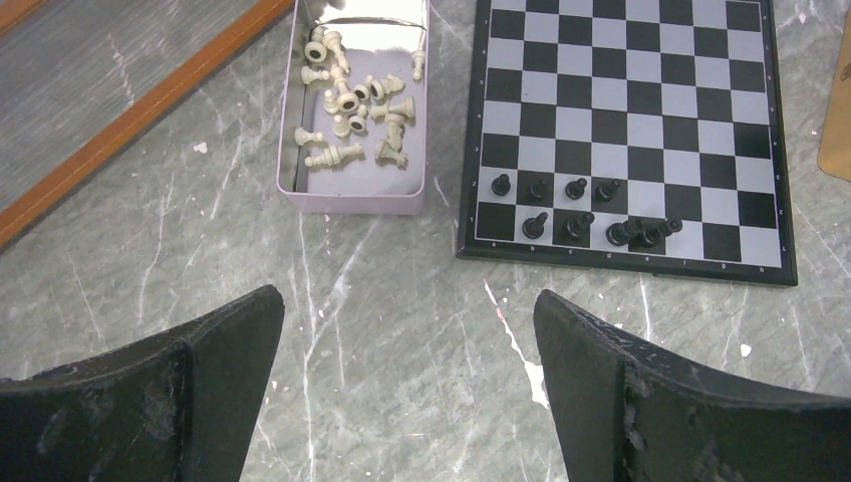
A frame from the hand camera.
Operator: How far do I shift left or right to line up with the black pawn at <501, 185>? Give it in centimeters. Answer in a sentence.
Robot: The off-center distance of the black pawn at <501, 185> from the gripper centerline is 6.9 cm right.
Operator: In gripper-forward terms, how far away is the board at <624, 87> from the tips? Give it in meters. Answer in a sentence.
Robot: In the pointing direction, the distance still to close between the jaws and the board at <624, 87> is 0.275 m.
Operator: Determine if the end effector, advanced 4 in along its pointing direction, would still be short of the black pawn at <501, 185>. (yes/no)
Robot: Yes
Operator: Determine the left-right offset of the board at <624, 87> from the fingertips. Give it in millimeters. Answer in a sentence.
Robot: The left/right gap between the gripper fingers and the board at <624, 87> measures 184 mm right.
